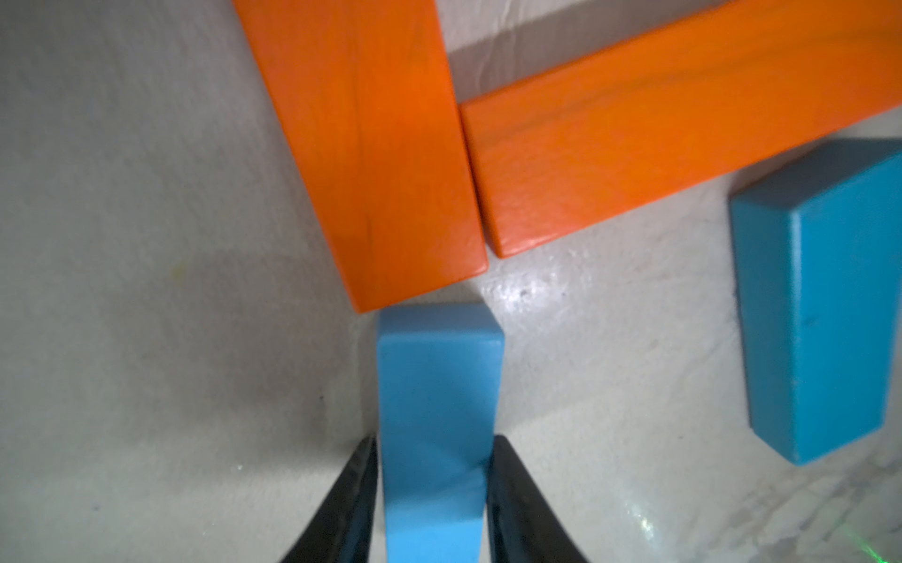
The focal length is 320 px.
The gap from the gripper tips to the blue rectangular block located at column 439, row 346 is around 4.2cm.
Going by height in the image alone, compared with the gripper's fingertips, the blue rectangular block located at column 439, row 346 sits higher.
